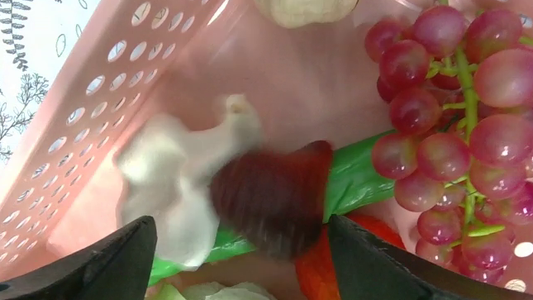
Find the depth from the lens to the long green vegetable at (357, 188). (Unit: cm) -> about 17.1 cm
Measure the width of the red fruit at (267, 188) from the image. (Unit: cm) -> about 4.7 cm
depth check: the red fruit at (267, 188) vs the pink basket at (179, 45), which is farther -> the pink basket
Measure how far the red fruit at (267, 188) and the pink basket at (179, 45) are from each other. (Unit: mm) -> about 83 mm
